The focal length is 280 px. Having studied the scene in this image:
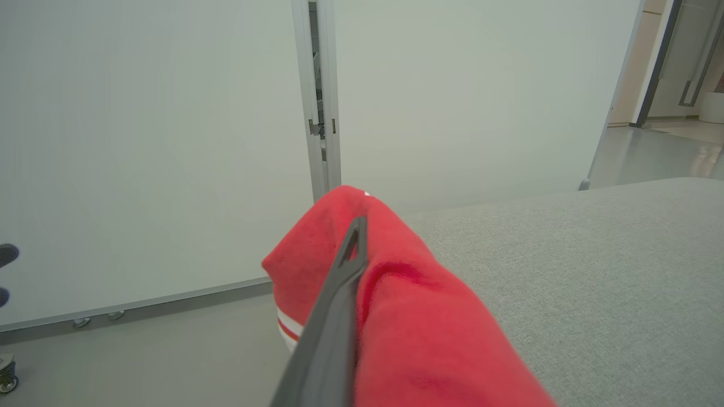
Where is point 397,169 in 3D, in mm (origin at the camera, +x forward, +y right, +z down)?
(777, 101, -92)

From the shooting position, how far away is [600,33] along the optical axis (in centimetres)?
79.6

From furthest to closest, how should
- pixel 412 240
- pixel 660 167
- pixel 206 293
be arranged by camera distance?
pixel 660 167 → pixel 206 293 → pixel 412 240

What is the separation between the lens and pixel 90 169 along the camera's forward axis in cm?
56.0

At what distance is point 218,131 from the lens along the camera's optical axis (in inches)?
23.91

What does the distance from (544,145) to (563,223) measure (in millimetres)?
577

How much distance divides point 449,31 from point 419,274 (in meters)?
0.765

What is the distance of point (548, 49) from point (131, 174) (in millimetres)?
1112

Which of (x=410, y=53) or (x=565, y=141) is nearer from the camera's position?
(x=410, y=53)

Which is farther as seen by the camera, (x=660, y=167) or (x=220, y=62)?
(x=660, y=167)

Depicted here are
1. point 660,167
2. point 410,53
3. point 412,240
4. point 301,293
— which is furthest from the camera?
point 660,167

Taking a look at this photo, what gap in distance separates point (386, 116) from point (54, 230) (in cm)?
80.7

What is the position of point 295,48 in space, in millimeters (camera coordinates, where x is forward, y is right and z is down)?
(589, -141, -331)

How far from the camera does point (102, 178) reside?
57.4cm

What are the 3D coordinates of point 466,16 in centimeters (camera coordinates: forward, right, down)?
(66.5, 25.6, -45.5)

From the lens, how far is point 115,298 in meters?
0.682

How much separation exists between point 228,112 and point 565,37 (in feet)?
3.059

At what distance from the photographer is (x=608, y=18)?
2.573 ft

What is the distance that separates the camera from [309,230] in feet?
0.405

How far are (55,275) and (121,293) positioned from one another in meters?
0.143

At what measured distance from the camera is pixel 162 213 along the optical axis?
637mm

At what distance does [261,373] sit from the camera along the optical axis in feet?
1.977

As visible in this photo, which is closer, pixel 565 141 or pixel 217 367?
pixel 217 367
